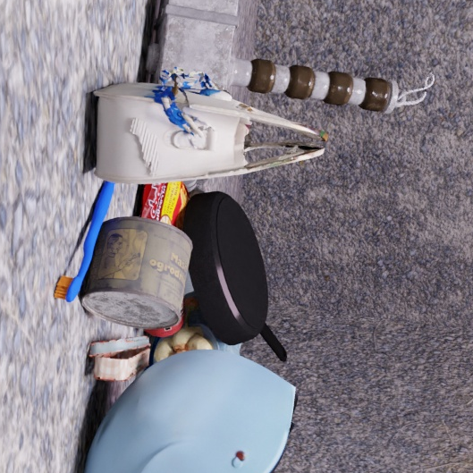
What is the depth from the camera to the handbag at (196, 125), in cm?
71.9
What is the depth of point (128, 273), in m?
0.71
